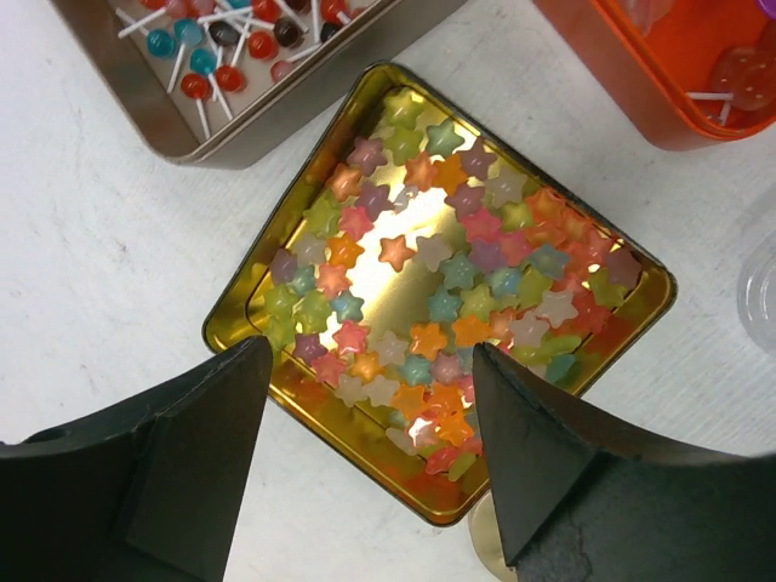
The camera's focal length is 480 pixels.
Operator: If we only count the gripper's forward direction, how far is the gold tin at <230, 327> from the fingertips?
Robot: 0.075 metres
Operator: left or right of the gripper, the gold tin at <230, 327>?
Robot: left
